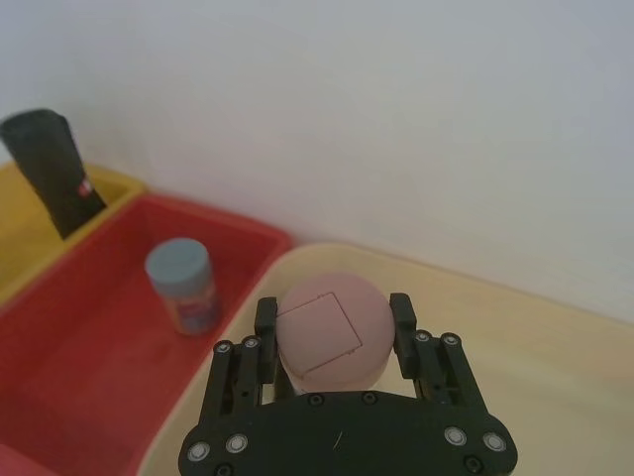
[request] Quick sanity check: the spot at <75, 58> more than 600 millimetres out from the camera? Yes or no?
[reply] no
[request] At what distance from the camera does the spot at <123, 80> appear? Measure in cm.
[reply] about 35.2 centimetres
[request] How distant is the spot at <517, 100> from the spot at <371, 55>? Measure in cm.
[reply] about 9.1 centimetres
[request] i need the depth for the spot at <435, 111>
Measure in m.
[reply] about 0.248 metres
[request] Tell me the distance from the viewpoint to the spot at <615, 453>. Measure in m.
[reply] about 0.277 metres
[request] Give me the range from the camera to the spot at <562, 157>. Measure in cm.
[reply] about 23.0 centimetres
